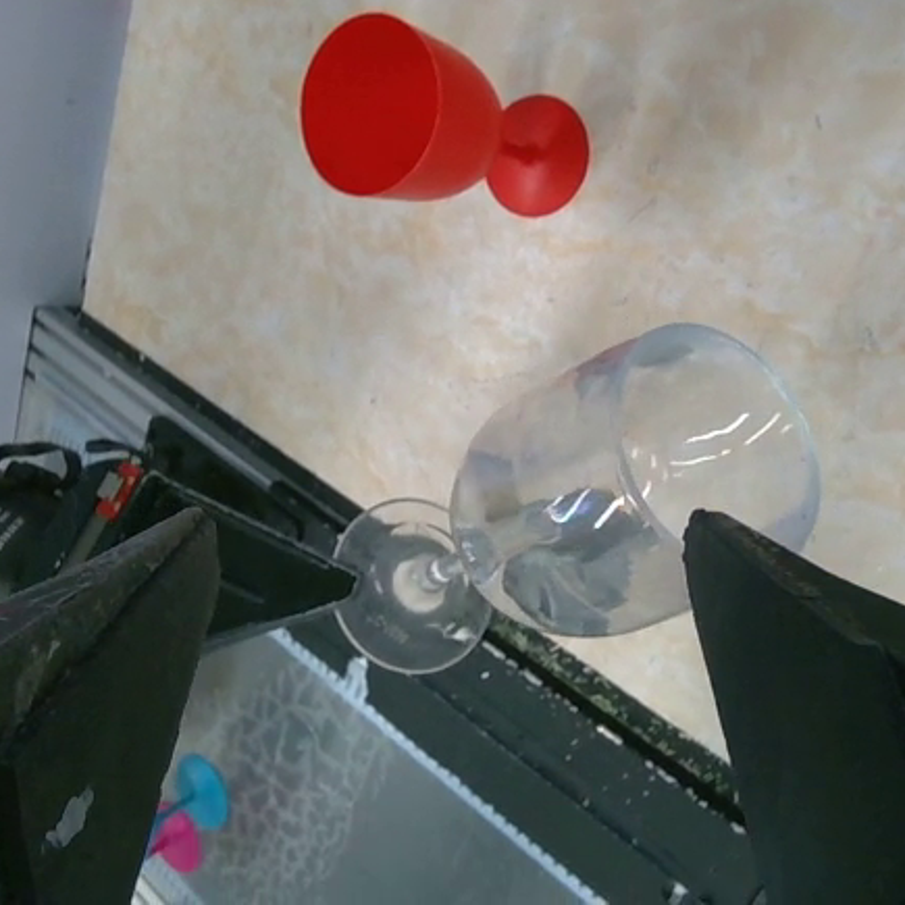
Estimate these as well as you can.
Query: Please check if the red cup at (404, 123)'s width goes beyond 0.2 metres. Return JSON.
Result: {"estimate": false}
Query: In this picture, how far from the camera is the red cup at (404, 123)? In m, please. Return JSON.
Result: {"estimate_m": 0.366}
